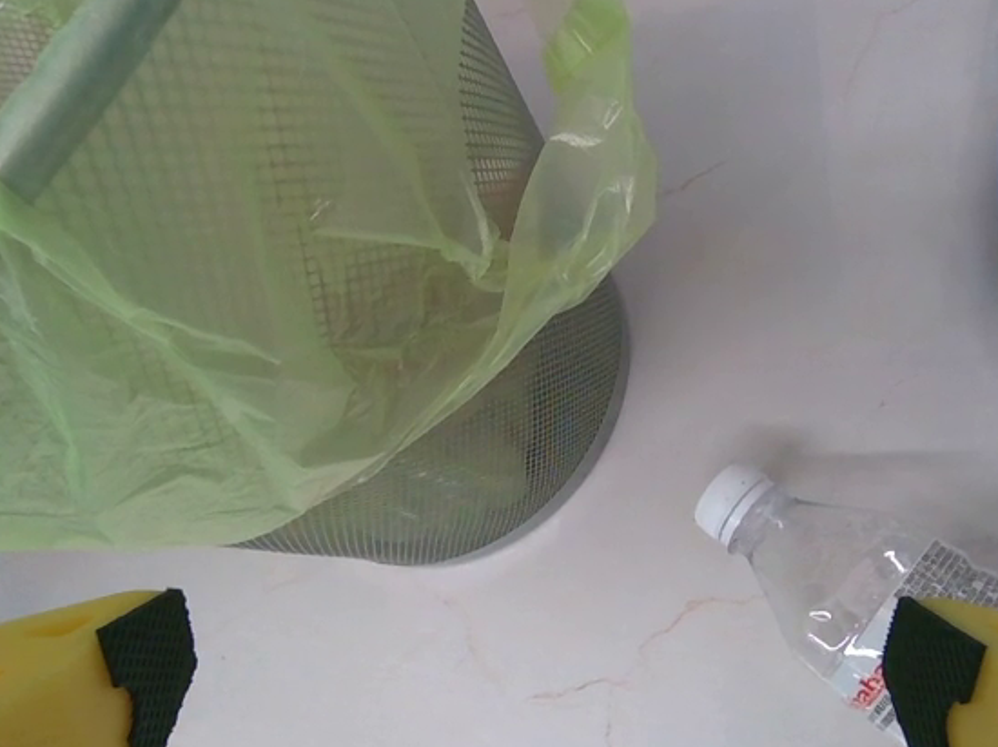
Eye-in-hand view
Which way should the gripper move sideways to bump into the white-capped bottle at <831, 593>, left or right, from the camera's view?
right

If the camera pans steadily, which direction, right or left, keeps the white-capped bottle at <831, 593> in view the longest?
right

